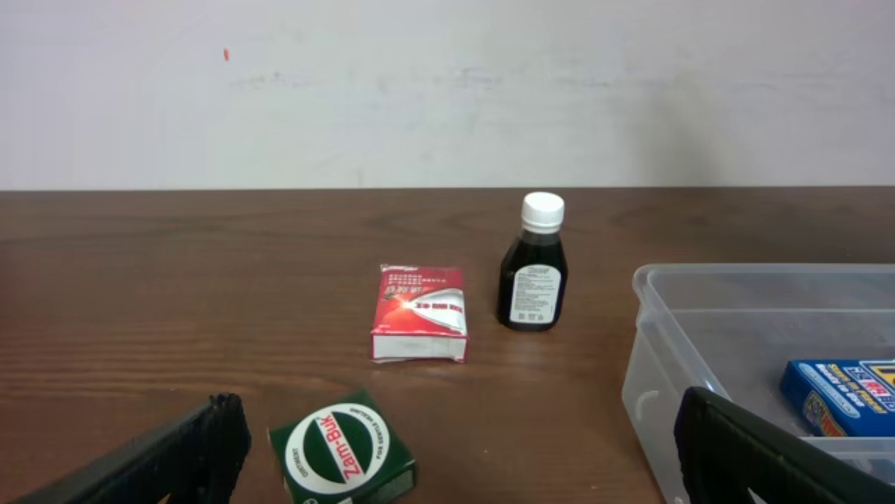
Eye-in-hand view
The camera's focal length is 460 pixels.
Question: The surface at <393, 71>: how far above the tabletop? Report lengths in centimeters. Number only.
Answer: 14.9

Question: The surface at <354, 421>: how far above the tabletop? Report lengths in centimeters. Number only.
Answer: 2.7

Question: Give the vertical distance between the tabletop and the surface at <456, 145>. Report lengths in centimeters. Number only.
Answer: 6.1

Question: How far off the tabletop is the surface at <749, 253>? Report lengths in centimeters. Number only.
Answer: 0.0

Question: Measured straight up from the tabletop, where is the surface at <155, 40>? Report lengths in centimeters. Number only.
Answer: 17.7

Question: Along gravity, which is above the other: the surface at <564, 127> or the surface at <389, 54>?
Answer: surface at <389, 54>

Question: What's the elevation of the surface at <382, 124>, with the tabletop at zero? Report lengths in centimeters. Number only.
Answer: 8.7

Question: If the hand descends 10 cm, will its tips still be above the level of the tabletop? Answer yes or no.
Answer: yes

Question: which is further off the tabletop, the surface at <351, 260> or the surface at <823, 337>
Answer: surface at <823, 337>

